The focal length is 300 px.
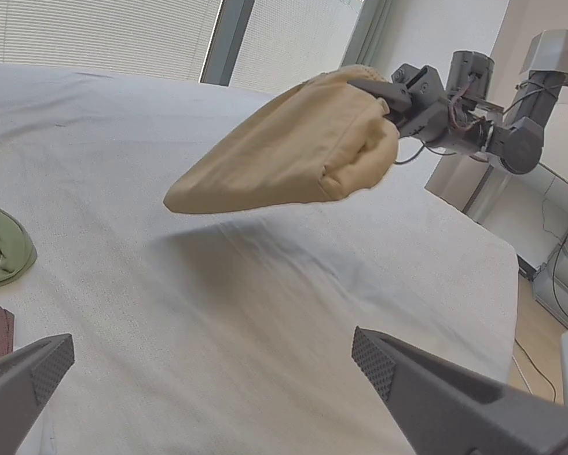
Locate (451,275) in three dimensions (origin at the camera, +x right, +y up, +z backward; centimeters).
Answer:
(36.6, -10.8, -63.7)

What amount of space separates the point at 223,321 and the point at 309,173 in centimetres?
18.9

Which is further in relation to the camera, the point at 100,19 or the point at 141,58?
the point at 141,58

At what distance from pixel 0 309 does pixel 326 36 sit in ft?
6.814

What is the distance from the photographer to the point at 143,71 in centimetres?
114.5

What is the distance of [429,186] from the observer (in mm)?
2096

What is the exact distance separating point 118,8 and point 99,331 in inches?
50.32

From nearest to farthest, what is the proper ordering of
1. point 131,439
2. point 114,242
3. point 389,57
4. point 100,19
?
1. point 131,439
2. point 114,242
3. point 100,19
4. point 389,57

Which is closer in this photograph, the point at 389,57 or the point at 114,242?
the point at 114,242

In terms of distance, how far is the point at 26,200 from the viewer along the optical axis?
29.2 centimetres

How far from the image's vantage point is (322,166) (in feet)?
0.714

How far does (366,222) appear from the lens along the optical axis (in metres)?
0.670

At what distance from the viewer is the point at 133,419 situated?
19.8cm

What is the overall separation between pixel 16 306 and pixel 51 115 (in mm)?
489

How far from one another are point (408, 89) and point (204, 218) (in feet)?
1.068

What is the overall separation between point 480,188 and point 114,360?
8.720ft

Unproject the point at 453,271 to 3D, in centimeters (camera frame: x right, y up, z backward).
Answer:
(38.2, -10.3, -65.7)

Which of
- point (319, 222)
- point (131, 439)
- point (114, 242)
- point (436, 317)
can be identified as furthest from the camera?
point (319, 222)

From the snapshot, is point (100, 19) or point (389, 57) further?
point (389, 57)

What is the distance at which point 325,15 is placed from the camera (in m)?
1.601

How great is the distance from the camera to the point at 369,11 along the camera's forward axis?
1.684m

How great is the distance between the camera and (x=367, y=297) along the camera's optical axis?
0.459m

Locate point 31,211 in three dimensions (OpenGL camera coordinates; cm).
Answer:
(-30.8, 1.2, -28.6)
